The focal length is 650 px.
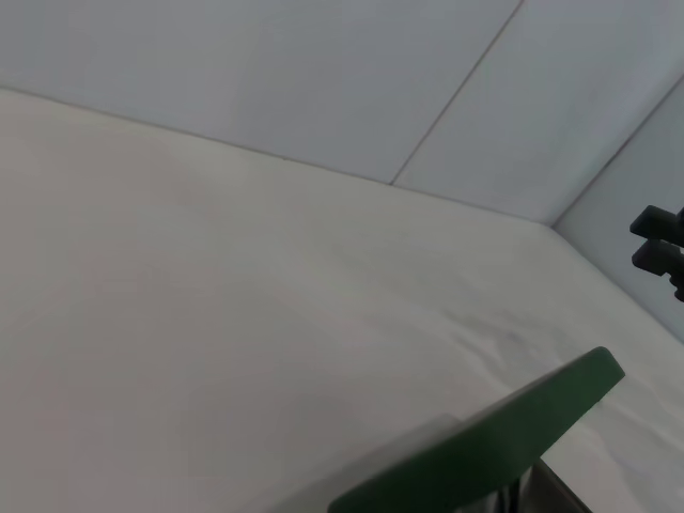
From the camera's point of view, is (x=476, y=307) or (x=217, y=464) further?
(x=476, y=307)

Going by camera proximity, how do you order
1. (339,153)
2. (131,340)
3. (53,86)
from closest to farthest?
(131,340) → (53,86) → (339,153)

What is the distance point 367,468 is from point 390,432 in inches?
1.30

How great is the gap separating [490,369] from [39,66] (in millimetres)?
311

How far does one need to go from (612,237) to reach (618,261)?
31 mm

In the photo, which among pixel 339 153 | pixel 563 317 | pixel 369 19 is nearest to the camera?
pixel 369 19

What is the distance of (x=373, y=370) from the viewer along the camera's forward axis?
1.084ft

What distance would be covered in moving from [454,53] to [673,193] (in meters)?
0.423

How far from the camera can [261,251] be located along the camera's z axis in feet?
1.180

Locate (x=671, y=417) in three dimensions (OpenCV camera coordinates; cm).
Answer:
(27.9, 13.1, 54.6)

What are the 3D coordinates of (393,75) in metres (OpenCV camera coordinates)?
(0.044, -0.139, 0.492)

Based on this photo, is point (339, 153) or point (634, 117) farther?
point (634, 117)

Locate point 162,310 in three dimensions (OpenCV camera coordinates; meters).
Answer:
(-0.071, 0.021, 0.271)

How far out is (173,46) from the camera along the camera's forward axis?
37.2 cm

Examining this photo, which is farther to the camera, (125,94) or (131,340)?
(125,94)

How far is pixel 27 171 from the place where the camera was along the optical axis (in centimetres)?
29.2

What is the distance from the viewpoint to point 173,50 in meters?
0.374

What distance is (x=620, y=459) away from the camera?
0.422 metres

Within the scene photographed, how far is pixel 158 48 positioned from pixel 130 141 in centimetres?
5.4

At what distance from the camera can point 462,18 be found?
49.1cm

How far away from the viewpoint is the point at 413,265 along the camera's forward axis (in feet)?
1.567

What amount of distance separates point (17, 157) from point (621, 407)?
0.440 metres

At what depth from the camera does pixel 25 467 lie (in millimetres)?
183
